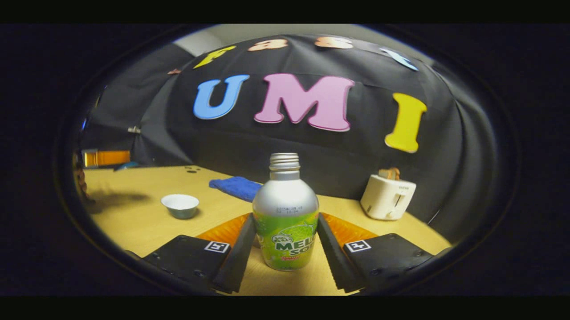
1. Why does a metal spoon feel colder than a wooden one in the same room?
Metal carries heat away from your hand faster than wood does.
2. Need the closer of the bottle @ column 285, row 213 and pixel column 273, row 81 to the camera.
The bottle @ column 285, row 213.
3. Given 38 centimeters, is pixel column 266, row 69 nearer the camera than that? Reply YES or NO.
NO.
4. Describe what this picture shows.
A wide-angle view shows a gripper around a silver and green bottle on a table, with a small bowl, a blue cloth and a white toaster-like object nearby, and big colourful letters on a black cloth behind.
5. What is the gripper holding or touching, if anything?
It seems to be a metal bottle
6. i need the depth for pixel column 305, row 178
Around 57.9 centimeters.
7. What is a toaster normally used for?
It is used to brown slices of bread with heat.
